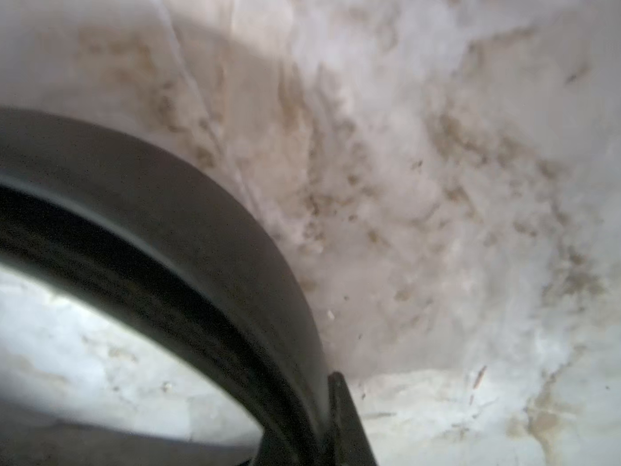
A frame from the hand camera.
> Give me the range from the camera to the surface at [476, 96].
approx. 74 millimetres
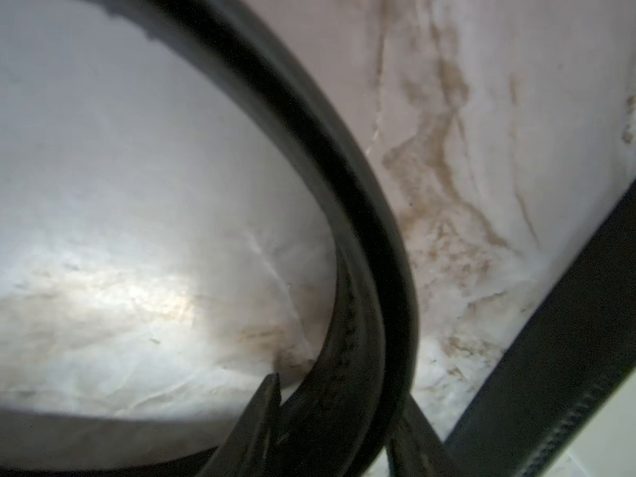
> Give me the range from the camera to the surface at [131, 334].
approx. 82 millimetres
